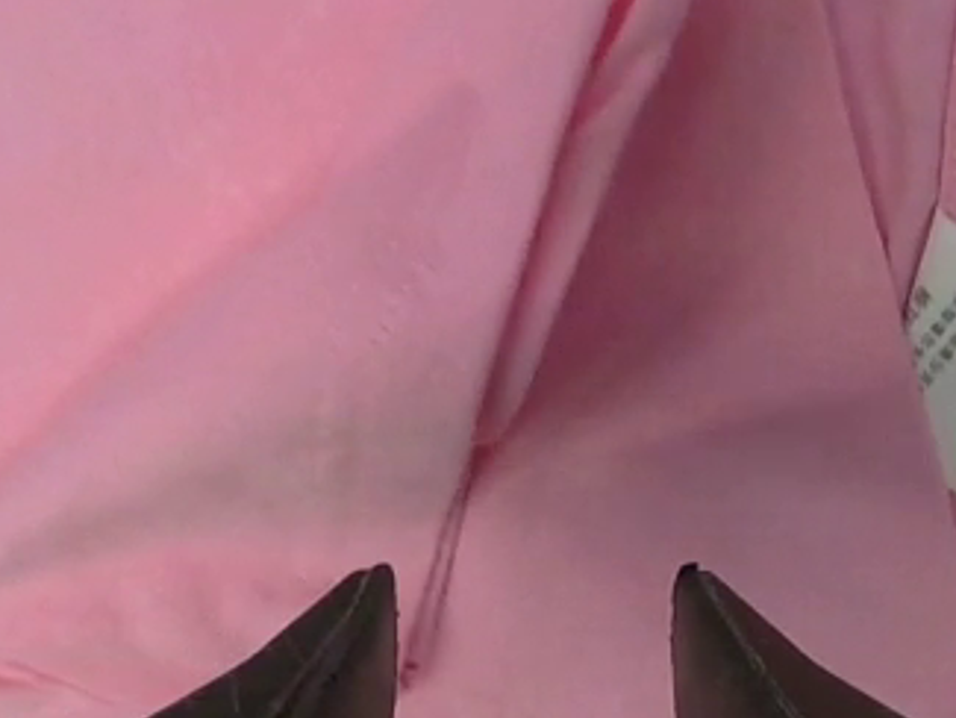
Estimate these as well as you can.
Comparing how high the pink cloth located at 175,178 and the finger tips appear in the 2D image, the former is higher.
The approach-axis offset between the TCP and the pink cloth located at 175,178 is 0.071 meters.
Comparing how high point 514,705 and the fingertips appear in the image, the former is lower.
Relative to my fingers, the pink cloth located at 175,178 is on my left.
